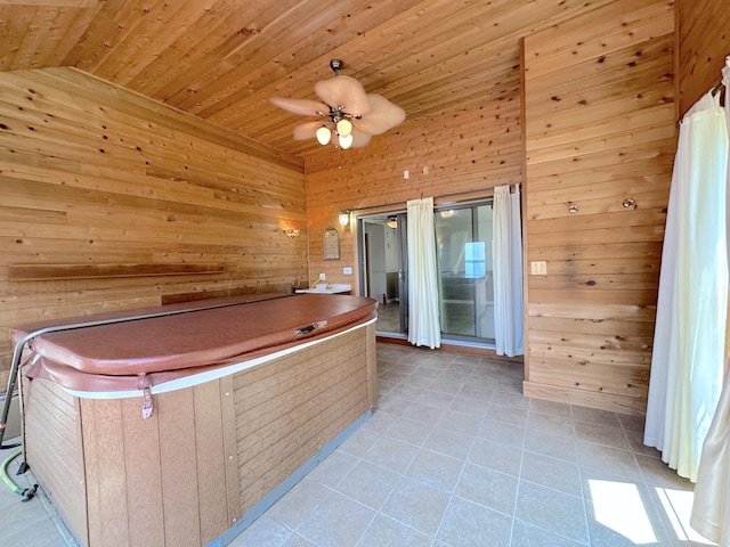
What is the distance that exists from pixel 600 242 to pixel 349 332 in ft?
7.06

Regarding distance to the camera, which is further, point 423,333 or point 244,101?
point 423,333

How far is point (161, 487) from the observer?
1114mm

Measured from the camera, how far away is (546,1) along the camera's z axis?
215cm

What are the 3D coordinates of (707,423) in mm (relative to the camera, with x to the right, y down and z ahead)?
(1842, 806, 1537)

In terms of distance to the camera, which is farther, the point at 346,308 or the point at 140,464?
the point at 346,308

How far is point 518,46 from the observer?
2615 millimetres

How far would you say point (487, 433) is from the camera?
2.10m

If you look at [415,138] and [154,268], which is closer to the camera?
[154,268]

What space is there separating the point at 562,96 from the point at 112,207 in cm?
434

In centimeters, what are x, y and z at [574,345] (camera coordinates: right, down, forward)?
(180, 62, 246)

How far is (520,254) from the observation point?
11.2ft

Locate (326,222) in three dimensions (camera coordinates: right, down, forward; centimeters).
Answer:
(-68, -90, 509)

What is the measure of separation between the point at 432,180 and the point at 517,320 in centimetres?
215

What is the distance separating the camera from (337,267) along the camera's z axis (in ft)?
16.6

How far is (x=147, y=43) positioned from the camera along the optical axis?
7.93 ft

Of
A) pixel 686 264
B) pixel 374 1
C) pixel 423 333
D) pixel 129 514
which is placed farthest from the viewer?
pixel 423 333

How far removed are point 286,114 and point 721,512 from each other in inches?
179

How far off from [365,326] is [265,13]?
2.51 meters

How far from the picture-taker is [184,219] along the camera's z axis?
3.49 metres

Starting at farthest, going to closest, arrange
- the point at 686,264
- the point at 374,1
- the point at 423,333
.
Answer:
1. the point at 423,333
2. the point at 374,1
3. the point at 686,264

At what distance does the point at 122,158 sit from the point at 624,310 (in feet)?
16.0

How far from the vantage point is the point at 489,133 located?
3568mm
